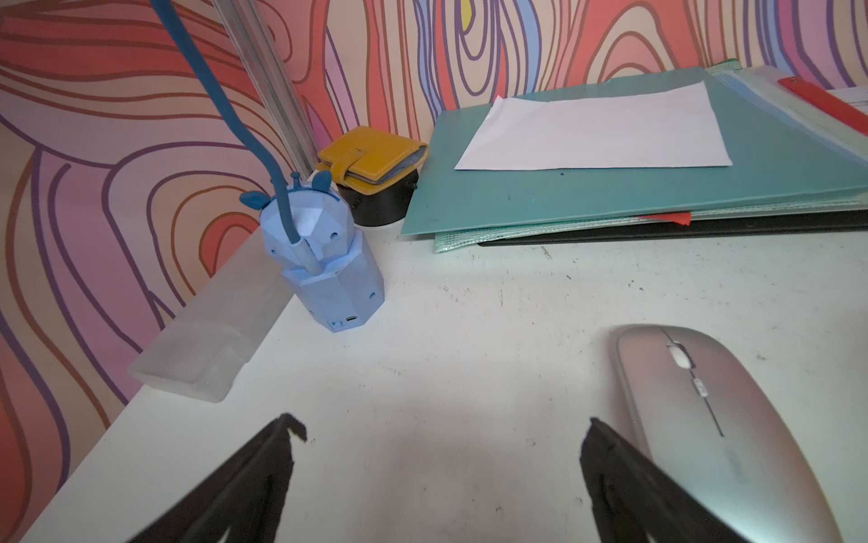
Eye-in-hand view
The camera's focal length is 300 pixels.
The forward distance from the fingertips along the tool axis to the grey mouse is 2.4 centimetres.
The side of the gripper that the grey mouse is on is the right.
